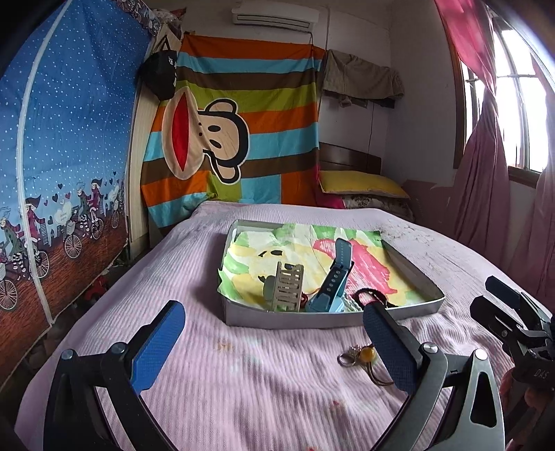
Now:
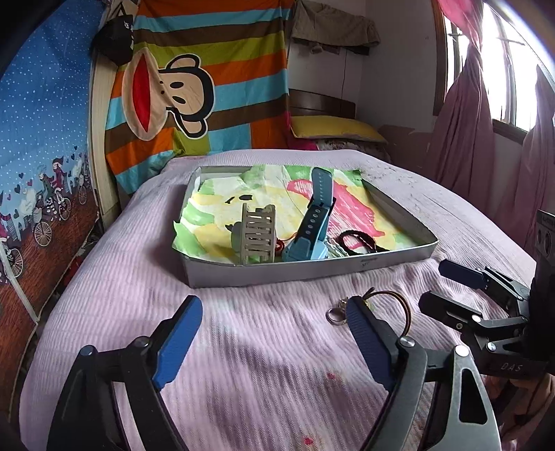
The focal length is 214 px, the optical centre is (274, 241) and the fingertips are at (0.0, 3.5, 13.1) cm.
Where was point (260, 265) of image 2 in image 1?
[286, 313]
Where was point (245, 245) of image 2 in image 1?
[276, 296]
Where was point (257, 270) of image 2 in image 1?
[283, 316]
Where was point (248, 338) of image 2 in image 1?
[272, 368]
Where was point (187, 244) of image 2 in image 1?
[228, 289]
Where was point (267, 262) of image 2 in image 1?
[292, 311]
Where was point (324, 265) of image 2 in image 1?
[339, 317]
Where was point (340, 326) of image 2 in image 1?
[348, 368]
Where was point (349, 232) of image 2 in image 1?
[365, 289]
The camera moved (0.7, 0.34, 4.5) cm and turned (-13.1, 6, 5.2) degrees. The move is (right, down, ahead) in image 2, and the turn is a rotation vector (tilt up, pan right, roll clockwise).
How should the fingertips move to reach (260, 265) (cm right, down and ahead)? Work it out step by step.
Same point in image 1: (286, 313)
Lens distortion: small
Without the rotation = (286, 313) rotated by (13.1, -6, -5.2) degrees = (267, 261)
Disparity in x = 267 − 260 = 7 px, too small to triangulate
Depth ≈ 17.4 cm
Right of the camera = (x − centre x) × depth / focal length = (260 − 274) × 17.4 / 214 = -1.1 cm
Down from the camera = (y − centre y) × depth / focal length = (265 − 241) × 17.4 / 214 = 2.0 cm
From the fingertips = (right, down, depth) − fingertips = (-1.1, 2.0, 17.4) − (0.0, 3.5, 13.1) = (-1.1, -1.5, 4.3) cm
Between the fingers? no
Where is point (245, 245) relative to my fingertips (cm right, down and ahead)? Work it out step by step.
Same point in image 1: (276, 296)
Lens distortion: too large to triangulate
Depth ≈ 18.5 cm
Right of the camera = (x − centre x) × depth / focal length = (245 − 274) × 18.5 / 214 = -2.5 cm
Down from the camera = (y − centre y) × depth / focal length = (245 − 241) × 18.5 / 214 = 0.3 cm
From the fingertips = (right, down, depth) − fingertips = (-2.5, 0.3, 18.5) − (0.0, 3.5, 13.1) = (-2.5, -3.2, 5.4) cm
Between the fingers? no
